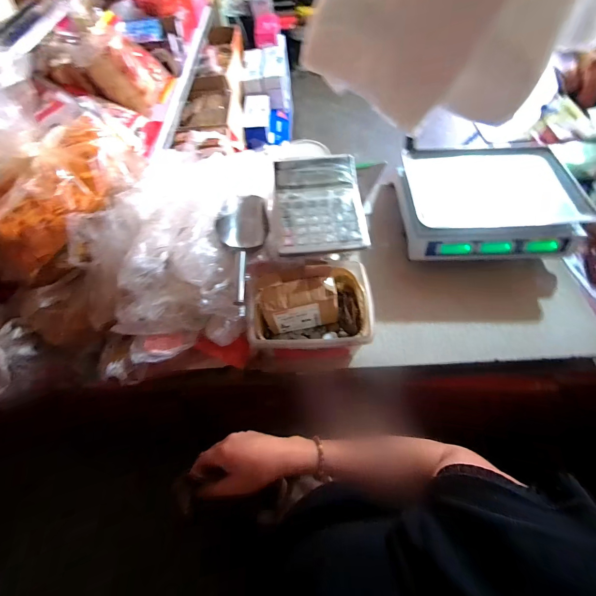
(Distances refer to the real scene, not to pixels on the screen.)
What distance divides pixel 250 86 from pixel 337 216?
1.748 metres

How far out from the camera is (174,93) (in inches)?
44.75

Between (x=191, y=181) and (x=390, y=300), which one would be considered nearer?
(x=191, y=181)

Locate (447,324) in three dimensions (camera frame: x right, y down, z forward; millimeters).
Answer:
(304, 54, 602)

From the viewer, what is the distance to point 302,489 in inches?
21.42

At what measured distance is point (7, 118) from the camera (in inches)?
16.85

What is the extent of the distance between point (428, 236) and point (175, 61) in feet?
3.999

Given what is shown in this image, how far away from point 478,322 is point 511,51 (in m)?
0.490

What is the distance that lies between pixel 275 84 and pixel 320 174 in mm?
1690

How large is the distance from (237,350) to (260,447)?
0.205 meters

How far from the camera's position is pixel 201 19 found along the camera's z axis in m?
1.576

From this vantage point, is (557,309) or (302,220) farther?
(557,309)

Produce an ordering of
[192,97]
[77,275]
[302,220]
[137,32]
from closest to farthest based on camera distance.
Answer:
[302,220]
[77,275]
[137,32]
[192,97]

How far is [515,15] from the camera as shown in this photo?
0.708 ft

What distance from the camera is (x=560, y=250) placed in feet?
1.999

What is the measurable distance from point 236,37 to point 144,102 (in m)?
1.322

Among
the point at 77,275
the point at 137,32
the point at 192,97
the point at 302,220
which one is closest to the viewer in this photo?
the point at 302,220

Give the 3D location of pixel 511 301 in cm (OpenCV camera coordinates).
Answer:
(44.5, 0.7, 61.7)

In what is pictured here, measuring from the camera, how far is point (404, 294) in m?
0.641

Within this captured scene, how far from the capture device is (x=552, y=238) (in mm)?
597

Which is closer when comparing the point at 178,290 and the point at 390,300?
the point at 178,290

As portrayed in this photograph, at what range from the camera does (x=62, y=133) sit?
1.937ft

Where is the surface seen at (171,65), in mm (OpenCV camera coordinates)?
(-488, -896, 1137)
